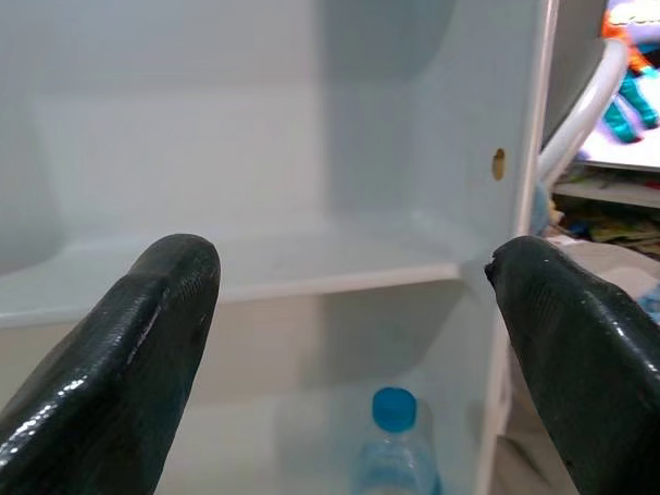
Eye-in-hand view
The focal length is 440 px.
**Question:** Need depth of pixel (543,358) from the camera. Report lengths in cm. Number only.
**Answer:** 8.3

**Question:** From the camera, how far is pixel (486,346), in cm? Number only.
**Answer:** 23.0

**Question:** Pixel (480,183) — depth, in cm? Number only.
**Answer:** 20.9

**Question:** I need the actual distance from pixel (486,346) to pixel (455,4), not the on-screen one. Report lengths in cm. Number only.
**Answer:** 16.8

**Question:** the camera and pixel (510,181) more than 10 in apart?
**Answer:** no

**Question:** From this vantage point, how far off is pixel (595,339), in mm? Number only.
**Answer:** 69

